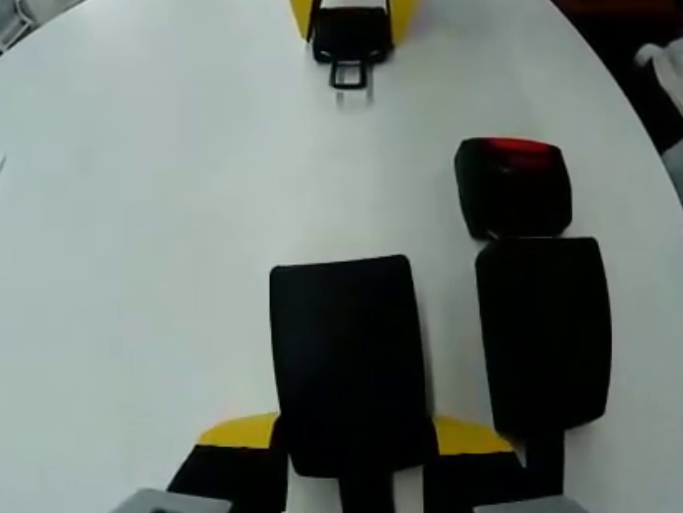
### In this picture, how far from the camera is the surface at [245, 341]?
0.140 m

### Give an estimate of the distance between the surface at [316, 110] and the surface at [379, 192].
0.067 m

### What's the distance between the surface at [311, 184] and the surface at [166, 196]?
0.080 m

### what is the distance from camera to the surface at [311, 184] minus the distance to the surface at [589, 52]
-0.053 m

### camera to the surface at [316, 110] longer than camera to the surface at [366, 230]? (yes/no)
Yes

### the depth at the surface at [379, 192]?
0.165 m

